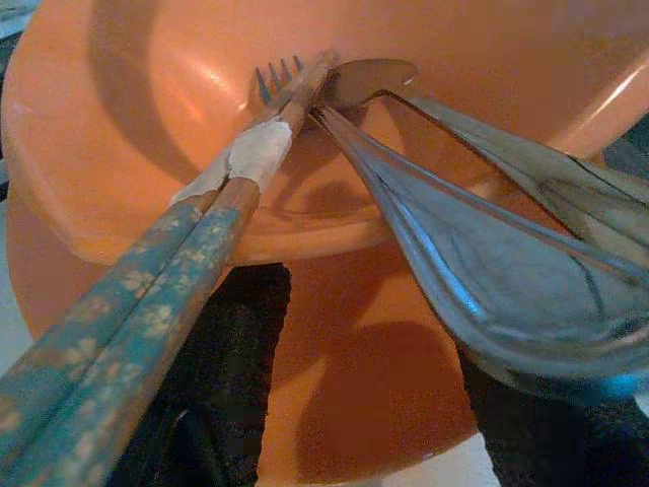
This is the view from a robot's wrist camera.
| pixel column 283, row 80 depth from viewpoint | 0.165m |
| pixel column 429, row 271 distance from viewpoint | 0.058m |
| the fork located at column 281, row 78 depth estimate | 0.165m |
